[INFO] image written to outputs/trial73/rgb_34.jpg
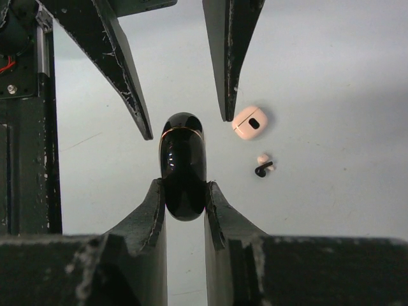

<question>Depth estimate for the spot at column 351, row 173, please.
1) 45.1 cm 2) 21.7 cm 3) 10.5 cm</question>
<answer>1</answer>
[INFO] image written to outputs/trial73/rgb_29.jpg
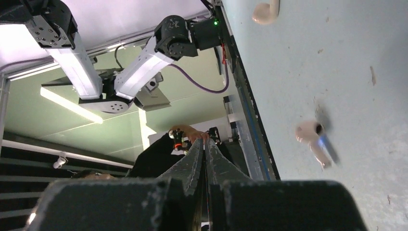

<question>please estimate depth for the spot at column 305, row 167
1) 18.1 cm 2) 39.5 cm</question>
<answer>1</answer>
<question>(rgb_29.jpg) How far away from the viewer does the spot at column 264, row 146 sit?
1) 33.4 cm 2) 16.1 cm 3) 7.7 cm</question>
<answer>1</answer>
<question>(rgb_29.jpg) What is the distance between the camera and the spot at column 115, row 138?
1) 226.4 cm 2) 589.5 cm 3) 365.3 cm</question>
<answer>1</answer>
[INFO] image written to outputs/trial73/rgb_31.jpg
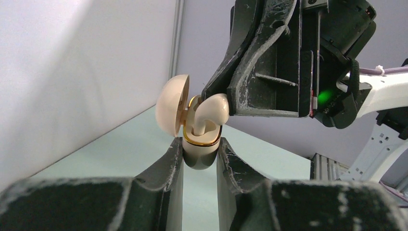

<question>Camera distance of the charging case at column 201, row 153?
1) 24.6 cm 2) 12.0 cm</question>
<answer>2</answer>
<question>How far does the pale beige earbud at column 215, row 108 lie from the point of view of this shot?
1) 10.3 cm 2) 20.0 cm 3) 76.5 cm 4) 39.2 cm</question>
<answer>1</answer>
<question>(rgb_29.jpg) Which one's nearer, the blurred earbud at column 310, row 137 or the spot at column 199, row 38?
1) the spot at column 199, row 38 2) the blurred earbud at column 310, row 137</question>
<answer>2</answer>
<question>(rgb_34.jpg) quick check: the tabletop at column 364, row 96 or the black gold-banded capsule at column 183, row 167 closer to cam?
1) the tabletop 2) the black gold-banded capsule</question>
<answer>2</answer>
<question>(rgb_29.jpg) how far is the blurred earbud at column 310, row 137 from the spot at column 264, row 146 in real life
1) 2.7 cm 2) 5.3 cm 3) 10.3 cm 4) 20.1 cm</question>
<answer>4</answer>
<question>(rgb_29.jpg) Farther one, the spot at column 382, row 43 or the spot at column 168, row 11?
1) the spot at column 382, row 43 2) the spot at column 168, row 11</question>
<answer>2</answer>
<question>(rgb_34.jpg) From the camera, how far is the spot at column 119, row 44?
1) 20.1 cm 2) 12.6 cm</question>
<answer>2</answer>
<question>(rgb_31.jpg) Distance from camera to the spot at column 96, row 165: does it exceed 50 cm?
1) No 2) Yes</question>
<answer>2</answer>
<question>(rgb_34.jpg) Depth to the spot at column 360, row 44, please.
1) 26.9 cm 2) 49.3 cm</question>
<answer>2</answer>
